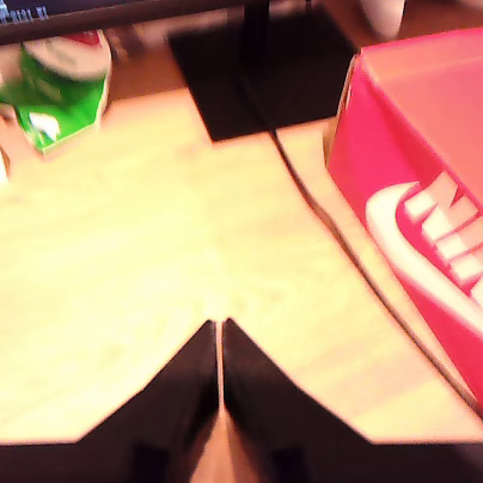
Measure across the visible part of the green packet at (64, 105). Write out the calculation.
True size ≈ 9.0 cm
Endpoints: (21, 65), (89, 128)
Apparent size = √((89 − 21)² + (128 − 65)²) = 93 px
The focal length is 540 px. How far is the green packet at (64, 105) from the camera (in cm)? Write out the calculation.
Depth = focal length × true size / apparent size = 540 × 9.0 / 93 = 52.3 cm
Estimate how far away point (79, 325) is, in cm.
42.3
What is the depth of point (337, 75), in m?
0.64
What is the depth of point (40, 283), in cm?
45.5
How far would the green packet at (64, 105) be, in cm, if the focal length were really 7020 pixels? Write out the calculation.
Depth = focal length × true size / apparent size = 7020 × 9.0 / 93 = 679.4 cm
